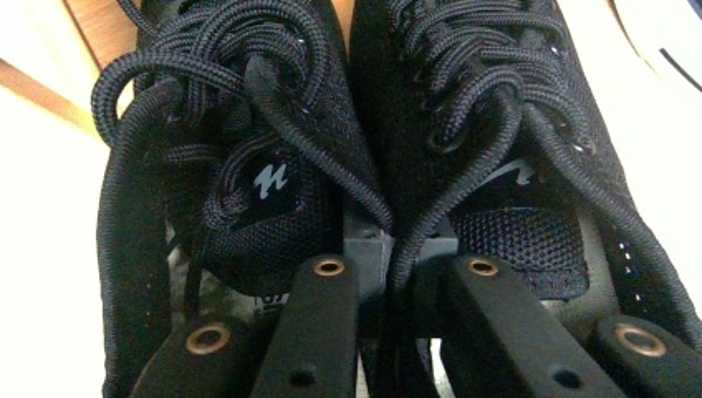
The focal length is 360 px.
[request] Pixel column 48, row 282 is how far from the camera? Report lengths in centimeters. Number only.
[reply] 18.4
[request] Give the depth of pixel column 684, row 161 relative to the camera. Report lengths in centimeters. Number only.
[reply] 20.8
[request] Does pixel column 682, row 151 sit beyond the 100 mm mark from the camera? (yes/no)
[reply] Yes.
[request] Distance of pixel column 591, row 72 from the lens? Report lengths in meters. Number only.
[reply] 0.218
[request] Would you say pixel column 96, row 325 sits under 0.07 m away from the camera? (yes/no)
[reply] No.
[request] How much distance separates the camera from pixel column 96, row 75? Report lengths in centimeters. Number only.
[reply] 19.6
